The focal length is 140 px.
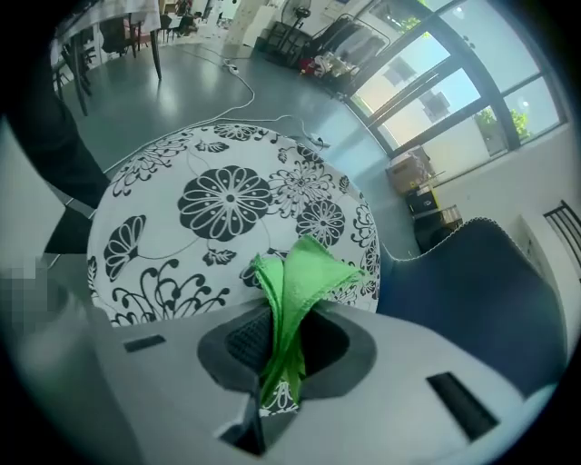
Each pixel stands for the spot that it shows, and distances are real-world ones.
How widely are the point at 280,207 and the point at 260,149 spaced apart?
0.304 ft

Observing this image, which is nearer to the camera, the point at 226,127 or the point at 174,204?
the point at 174,204

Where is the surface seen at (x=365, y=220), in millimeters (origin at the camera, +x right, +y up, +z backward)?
(130, 17, -217)

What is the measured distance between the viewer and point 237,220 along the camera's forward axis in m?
0.14

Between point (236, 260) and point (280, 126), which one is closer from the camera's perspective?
point (236, 260)

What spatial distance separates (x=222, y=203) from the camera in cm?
13.7

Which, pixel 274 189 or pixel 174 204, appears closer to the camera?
pixel 174 204

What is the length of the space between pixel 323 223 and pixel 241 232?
0.11 metres

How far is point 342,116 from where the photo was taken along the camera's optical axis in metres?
1.61

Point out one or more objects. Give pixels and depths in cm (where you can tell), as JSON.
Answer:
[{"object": "patterned seat", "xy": [181, 209], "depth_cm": 11.4}, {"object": "cloth", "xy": [299, 273]}]

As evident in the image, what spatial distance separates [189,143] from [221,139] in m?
0.04

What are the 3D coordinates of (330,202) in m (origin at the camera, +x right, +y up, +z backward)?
(0.063, 0.042, -0.202)

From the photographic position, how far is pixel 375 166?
5.215 ft

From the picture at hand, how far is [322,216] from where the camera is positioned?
19.2 centimetres

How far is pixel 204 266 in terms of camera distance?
0.11 meters

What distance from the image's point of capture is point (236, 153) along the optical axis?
158 millimetres

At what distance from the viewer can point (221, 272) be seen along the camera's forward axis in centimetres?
11.9

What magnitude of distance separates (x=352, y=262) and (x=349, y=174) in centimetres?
118.7
